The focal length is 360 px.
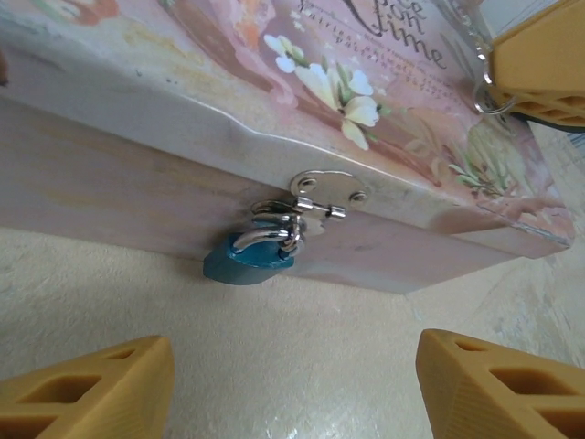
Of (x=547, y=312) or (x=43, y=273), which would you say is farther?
(x=547, y=312)

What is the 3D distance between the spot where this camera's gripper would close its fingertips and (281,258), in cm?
3.5

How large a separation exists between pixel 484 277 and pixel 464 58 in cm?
15.9

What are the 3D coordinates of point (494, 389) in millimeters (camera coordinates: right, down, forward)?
(36, 30, 62)

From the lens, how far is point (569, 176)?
46.2cm

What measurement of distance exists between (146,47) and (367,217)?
2.92 inches

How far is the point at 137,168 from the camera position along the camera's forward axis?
8.6 centimetres

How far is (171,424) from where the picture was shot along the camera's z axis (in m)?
0.116

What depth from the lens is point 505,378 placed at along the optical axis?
7.0 centimetres

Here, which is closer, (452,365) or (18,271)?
(452,365)

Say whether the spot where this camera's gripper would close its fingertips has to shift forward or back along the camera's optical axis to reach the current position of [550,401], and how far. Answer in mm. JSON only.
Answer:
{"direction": "back", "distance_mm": 36}

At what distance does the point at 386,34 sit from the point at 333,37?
33mm

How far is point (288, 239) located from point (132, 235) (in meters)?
0.055

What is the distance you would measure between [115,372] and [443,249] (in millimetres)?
118

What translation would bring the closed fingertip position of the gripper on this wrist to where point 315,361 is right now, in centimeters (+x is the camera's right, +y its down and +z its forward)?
(1.1, 2.8, 6.0)

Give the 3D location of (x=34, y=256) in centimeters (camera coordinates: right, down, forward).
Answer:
(-8.3, 1.3, 11.5)

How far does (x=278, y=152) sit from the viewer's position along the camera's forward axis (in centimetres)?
7.7

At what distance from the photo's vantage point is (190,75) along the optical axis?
0.068 meters

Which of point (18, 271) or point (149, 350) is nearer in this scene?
point (149, 350)

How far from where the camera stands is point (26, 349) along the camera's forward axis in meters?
0.104

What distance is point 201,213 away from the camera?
107mm

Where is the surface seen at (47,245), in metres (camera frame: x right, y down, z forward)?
(-0.081, 0.010, 0.118)

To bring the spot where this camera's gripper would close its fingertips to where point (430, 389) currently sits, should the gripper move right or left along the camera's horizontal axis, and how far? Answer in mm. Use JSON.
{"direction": "right", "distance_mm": 34}

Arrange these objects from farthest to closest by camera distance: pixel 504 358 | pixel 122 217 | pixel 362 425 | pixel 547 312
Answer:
pixel 547 312, pixel 362 425, pixel 122 217, pixel 504 358

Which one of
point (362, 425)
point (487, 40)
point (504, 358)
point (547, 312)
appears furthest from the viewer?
point (547, 312)

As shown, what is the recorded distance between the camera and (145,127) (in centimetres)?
7.0

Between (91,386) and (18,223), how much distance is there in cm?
6.9
